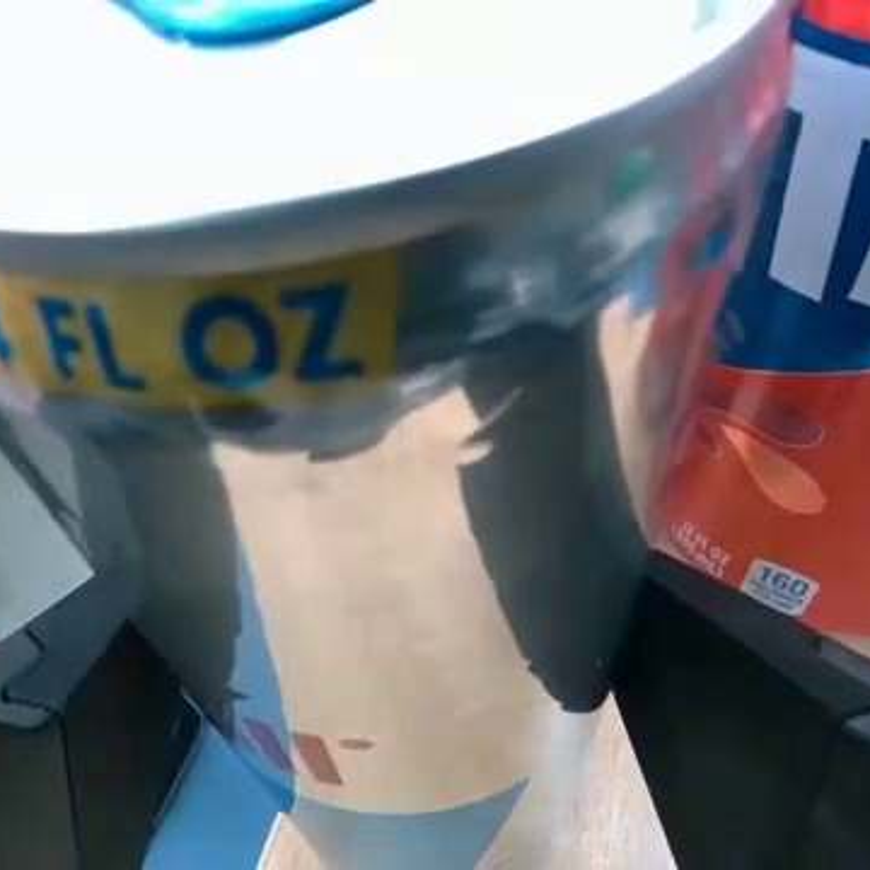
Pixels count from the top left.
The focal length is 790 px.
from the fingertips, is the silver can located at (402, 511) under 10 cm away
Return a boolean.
true

